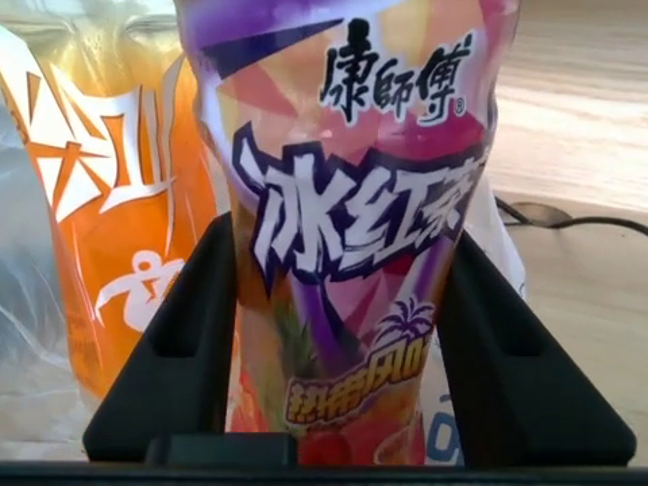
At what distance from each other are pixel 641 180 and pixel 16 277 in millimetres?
418

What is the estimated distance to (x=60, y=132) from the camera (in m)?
0.098

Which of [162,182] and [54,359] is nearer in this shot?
[162,182]

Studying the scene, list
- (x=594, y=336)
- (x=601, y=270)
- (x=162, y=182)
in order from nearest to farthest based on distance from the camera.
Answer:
1. (x=162, y=182)
2. (x=594, y=336)
3. (x=601, y=270)

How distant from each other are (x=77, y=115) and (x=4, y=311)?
0.138 m

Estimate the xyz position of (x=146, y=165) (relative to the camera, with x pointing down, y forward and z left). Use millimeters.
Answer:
(-19, 103, 43)

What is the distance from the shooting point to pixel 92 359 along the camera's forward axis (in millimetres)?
135

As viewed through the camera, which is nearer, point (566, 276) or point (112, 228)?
point (112, 228)

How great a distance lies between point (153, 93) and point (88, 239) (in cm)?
4.2

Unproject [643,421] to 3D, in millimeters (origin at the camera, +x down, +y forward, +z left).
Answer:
(73, 186, -129)

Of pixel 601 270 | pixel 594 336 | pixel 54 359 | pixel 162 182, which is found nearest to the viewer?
pixel 162 182

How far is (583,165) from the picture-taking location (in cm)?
35.7

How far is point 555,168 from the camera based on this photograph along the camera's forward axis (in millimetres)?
364

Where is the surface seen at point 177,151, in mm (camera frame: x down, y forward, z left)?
(-23, 108, 37)

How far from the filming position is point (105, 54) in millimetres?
94

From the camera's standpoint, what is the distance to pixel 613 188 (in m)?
0.358

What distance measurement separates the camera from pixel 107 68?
0.093 metres

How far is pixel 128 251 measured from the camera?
0.114 metres

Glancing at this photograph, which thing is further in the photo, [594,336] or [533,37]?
[533,37]

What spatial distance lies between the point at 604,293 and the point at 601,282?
0.45 inches

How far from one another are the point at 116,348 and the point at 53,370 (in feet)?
0.246

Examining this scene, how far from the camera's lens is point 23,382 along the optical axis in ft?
0.576
